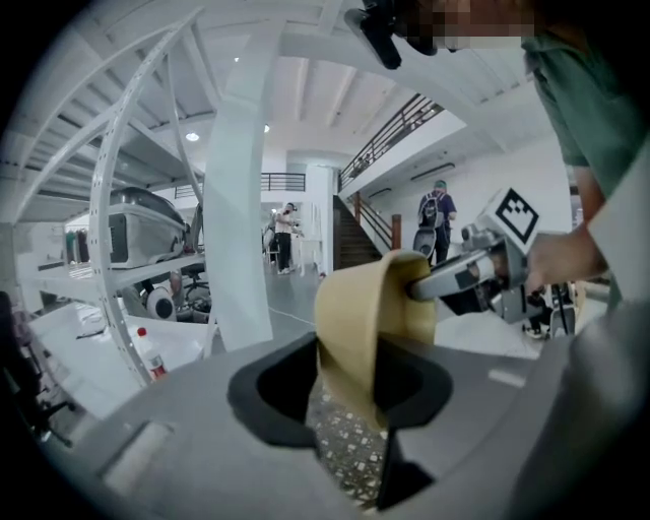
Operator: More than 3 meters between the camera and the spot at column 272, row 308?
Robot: no
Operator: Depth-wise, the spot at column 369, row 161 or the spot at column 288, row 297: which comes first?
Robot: spot at column 288, row 297
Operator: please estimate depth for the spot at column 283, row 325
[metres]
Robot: 1.3
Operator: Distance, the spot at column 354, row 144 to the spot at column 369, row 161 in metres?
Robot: 2.2
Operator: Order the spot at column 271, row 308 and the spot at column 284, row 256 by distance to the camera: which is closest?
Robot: spot at column 271, row 308
